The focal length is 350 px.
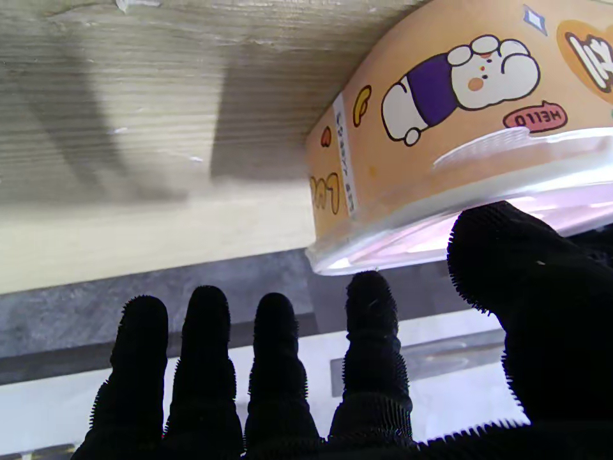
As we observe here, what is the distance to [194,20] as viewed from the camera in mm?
81

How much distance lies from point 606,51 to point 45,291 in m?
0.41

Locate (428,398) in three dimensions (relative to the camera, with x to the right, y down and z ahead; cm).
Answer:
(12.9, 18.0, 37.8)

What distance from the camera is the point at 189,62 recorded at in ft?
0.31

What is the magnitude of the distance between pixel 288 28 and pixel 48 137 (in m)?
0.09

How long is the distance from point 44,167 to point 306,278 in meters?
0.29

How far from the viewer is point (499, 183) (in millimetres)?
76

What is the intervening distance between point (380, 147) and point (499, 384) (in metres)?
0.41

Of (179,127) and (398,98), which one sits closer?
(398,98)

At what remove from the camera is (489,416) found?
0.39 m

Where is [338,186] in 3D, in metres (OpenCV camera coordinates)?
(0.010, -0.015, 0.118)

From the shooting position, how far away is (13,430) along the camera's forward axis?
0.898ft

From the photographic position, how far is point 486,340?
416mm

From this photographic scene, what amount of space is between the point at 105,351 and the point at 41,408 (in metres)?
0.06

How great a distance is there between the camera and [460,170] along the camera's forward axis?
79 millimetres

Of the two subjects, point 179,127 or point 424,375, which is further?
point 424,375

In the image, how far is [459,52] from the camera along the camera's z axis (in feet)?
0.28

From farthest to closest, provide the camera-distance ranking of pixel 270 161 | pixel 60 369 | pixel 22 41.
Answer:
pixel 60 369, pixel 270 161, pixel 22 41

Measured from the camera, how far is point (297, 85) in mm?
114

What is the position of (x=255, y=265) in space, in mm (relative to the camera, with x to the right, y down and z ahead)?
(-57, 39, 383)

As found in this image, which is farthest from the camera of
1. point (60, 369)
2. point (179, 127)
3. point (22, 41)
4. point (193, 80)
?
point (60, 369)

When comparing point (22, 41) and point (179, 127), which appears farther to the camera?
point (179, 127)
